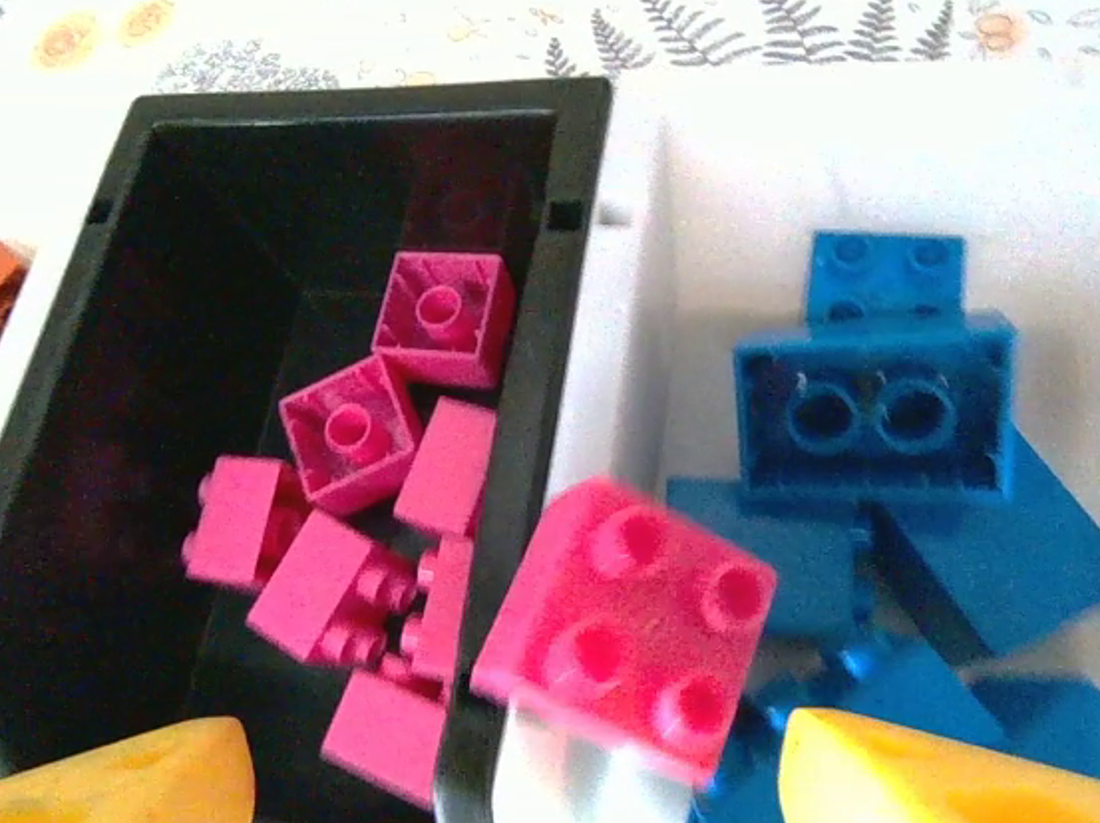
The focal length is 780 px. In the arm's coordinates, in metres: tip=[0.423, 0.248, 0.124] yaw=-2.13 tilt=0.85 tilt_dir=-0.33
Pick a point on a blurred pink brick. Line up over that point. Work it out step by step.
Blurred pink brick: pixel (627, 629)
Going straight down, the gripper lands at: (559, 757)
Error right in the image ~ 0.014 m
Error up in the image ~ 0.016 m
Image right, in the arm's axes = (cos(yaw), sin(yaw)) = (cos(-2.13), sin(-2.13)) = (-0.531, -0.848)
Image up, in the arm's axes = (-sin(yaw), cos(yaw)) = (0.848, -0.531)
Move = error right * image right + error up * image up = 0.014 * (-0.531, -0.848) + 0.016 * (0.848, -0.531) = (0.006, -0.020) m
New position = tip + move = (0.423, 0.248) + (0.006, -0.020) = (0.429, 0.228) m
Length of the move = sqrt(0.006**2 + (-0.020)**2) = 0.021 m
Lined up before the move (within 0.02 m)? 0.021 >= 0.02, so no
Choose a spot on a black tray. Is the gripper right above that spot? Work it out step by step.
Black tray: pixel (551, 301)
Going straight down, the gripper lands at: (559, 757)
Error right in the image ~ 0.002 m
Error up in the image ~ 0.079 m
Image right, in the arm's axes = (cos(yaw), sin(yaw)) = (cos(-2.13), sin(-2.13)) = (-0.531, -0.848)
Image up, in the arm's axes = (-sin(yaw), cos(yaw)) = (0.848, -0.531)
Move = error right * image right + error up * image up = 0.002 * (-0.531, -0.848) + 0.079 * (0.848, -0.531) = (0.066, -0.044) m
New position = tip + move = (0.423, 0.248) + (0.066, -0.044) = (0.489, 0.204) m
Length of the move = sqrt(0.066**2 + (-0.044)**2) = 0.079 m
Lined up (within 0.02 m)? 0.079 >= 0.02, so no
